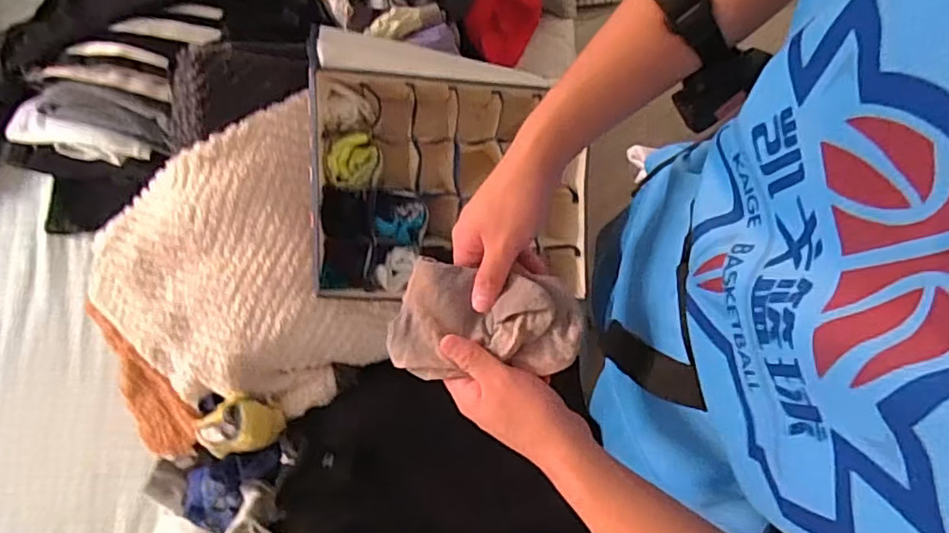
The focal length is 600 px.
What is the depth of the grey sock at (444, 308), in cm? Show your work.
Endpoints: (390, 322), (579, 350)
Physical span ≈ 14.7 cm
Span in pixels = √((579 - 390)² + (350 - 322)²) = 191 px
Depth = focal length × physical span / span in pixels = 600 × 14.7 / 191 = 46.2 cm
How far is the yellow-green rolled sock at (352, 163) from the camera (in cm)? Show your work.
Endpoints: (352, 131), (352, 189)
Physical span ≈ 6.4 cm
Span in pixels = 189 - 131 = 58 px
Depth = focal length × physical span / span in pixels = 600 × 6.4 / 58 = 66.2 cm
